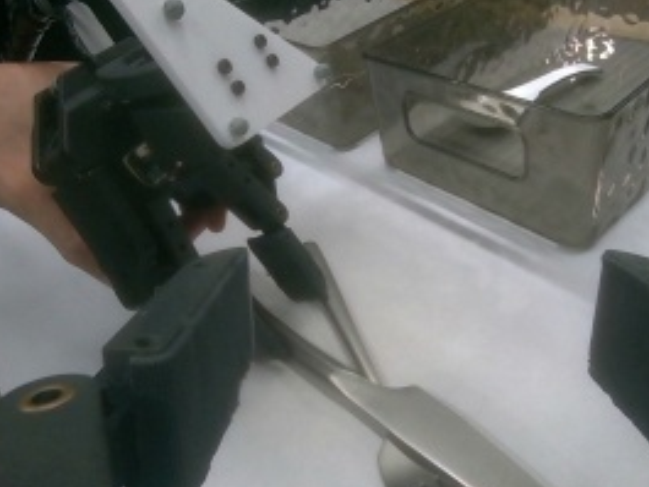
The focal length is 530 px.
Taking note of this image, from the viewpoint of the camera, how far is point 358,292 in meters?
0.27

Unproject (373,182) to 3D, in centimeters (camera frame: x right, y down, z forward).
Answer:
(3.2, -4.0, 34.4)

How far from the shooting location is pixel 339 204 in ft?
1.09

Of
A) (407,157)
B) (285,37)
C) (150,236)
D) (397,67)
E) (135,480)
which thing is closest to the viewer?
(135,480)

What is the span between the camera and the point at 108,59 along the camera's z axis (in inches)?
7.02

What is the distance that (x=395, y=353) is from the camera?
0.784 ft

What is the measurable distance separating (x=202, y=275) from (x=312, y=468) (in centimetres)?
14.5

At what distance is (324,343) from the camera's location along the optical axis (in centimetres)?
25.3

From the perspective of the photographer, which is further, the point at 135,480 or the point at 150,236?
the point at 150,236

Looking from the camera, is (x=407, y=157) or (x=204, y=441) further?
(x=407, y=157)

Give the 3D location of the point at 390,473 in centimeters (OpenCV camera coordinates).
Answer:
(2.5, 8.6, 19.6)

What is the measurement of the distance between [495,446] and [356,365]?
70 mm

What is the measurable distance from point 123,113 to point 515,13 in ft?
1.04

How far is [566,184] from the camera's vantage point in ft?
0.78

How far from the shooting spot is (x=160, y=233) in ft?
0.68

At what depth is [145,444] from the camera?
6.9 cm

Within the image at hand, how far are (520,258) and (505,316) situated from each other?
0.131 ft

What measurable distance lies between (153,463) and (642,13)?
486 millimetres

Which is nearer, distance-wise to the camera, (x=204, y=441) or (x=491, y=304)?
(x=204, y=441)

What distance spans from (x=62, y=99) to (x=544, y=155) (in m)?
0.20

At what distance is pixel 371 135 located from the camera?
0.39m

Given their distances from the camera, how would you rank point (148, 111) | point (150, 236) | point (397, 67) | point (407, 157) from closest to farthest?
point (148, 111), point (150, 236), point (397, 67), point (407, 157)

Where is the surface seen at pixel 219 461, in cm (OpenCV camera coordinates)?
(-4.2, 8.8, 22.0)
